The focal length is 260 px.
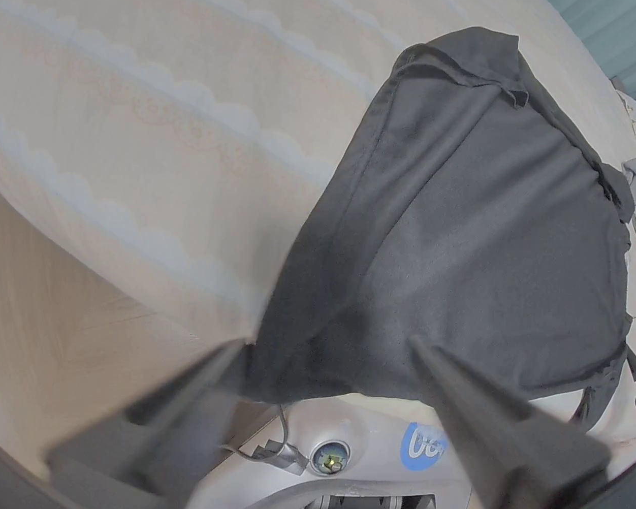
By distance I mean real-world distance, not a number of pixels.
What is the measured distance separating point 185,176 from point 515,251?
231 mm

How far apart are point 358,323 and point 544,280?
0.610 feet

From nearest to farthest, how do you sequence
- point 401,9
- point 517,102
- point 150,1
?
point 150,1 → point 401,9 → point 517,102

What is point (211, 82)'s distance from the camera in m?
0.121

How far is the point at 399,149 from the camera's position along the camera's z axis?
0.151 meters

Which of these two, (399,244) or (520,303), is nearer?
(399,244)

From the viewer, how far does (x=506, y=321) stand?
6.64 inches

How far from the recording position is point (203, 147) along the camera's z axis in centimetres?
11.9

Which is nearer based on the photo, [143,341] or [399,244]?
[399,244]

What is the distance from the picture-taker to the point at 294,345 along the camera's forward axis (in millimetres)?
132

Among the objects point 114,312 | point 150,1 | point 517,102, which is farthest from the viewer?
point 114,312

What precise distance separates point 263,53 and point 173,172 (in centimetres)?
9.2

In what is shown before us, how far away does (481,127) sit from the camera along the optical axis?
180 millimetres

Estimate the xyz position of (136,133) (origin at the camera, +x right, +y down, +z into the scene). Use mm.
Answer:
(-93, -58, 109)

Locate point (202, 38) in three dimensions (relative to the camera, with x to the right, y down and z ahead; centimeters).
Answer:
(-7.3, -12.8, 11.9)

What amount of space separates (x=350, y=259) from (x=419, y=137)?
3.75 inches

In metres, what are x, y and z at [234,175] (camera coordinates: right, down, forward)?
(-0.042, -0.039, 0.124)

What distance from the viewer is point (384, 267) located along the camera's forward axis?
0.471 feet

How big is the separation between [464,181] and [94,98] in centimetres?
23.9

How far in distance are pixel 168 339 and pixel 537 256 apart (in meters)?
0.580

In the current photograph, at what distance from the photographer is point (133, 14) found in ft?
0.339

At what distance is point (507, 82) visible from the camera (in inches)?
7.92

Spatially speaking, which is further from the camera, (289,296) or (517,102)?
(517,102)
